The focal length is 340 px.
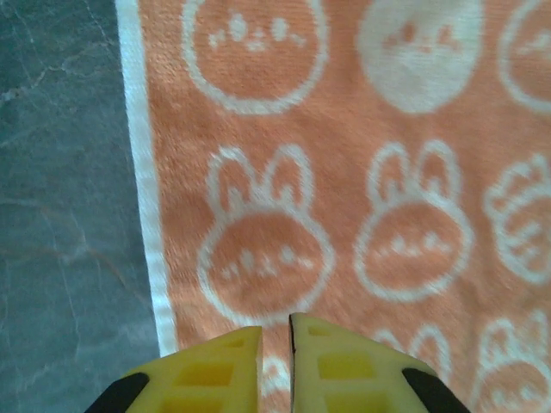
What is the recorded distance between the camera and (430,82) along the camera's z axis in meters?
0.130

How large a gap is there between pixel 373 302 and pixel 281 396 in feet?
0.184

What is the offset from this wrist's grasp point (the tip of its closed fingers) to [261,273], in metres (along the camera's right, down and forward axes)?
(-0.005, -0.009, 0.037)

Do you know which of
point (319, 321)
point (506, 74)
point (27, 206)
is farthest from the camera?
point (506, 74)

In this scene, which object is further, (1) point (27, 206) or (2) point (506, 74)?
(2) point (506, 74)

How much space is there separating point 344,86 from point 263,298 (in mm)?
86

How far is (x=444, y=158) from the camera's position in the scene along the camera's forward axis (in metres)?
0.137

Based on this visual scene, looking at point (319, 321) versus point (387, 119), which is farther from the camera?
point (387, 119)

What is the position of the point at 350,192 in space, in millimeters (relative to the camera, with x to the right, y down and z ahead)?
(31, -6, 132)

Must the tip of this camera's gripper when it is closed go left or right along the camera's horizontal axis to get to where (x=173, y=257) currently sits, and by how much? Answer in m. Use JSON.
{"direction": "left", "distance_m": 0.037}

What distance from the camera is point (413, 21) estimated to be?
0.406 ft

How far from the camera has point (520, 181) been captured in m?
0.147

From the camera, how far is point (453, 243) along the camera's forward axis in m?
0.146

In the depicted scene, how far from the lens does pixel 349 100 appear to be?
125 mm

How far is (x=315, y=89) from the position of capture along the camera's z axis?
122mm

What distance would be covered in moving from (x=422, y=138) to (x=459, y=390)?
0.405 feet

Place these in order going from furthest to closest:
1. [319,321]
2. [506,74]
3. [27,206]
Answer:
[506,74], [27,206], [319,321]

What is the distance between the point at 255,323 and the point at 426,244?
0.079 m

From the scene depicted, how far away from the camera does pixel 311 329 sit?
0.270 feet

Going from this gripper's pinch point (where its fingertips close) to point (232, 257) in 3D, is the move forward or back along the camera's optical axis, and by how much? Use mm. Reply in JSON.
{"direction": "forward", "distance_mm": 34}

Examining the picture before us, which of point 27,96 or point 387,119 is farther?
point 387,119

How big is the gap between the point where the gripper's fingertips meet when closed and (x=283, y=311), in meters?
0.043

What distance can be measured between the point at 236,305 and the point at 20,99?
0.100 m

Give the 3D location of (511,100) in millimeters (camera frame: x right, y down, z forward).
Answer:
(99, -44, 138)

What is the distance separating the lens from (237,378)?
0.063 meters

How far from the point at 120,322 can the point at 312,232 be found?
3.09 inches

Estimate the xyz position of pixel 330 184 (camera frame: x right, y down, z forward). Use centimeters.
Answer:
(2.2, -0.9, 13.0)
